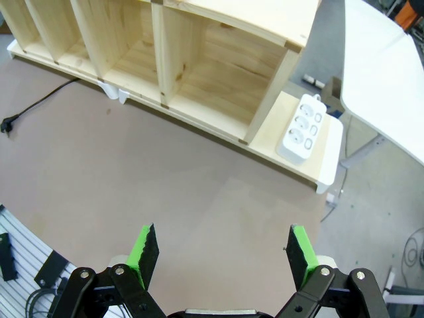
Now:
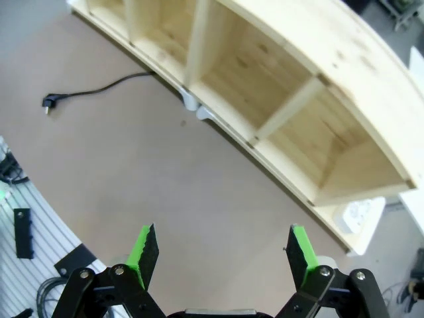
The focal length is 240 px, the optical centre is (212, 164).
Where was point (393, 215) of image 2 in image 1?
[390, 165]
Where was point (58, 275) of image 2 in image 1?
[39, 288]
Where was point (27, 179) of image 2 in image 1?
[2, 207]
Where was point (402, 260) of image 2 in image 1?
[415, 206]
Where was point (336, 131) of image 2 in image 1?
[251, 69]
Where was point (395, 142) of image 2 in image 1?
[247, 14]
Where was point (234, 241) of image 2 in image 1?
[177, 202]
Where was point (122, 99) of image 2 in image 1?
[57, 108]
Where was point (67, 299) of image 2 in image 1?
on the gripper
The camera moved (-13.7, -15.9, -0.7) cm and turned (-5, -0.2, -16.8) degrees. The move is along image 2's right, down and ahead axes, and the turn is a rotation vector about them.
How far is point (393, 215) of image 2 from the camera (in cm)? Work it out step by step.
Match in image 1: (390, 165)
Lens distortion: too large to triangulate
Depth by eye ≈ 174.1 cm
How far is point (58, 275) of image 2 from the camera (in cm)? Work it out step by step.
Match in image 1: (39, 288)
Lens distortion: too large to triangulate
Depth by eye ≈ 52.5 cm
